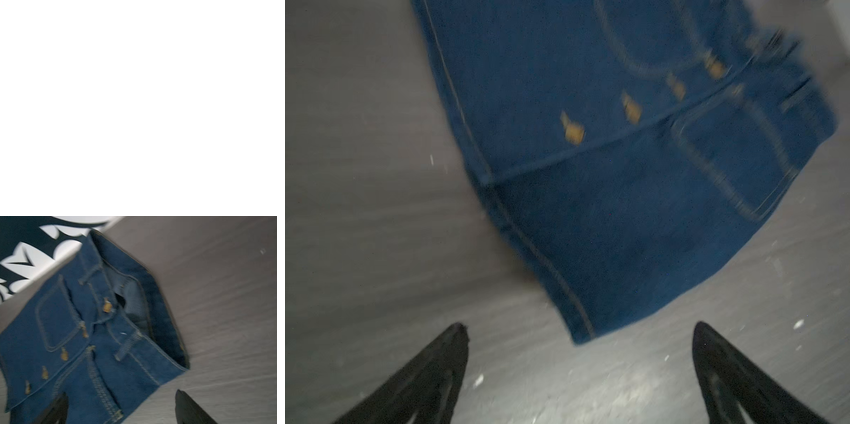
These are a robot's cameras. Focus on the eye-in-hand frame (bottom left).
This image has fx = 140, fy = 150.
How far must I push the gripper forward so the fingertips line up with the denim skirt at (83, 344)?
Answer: 16.7 centimeters.
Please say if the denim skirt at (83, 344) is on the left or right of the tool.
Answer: Left.
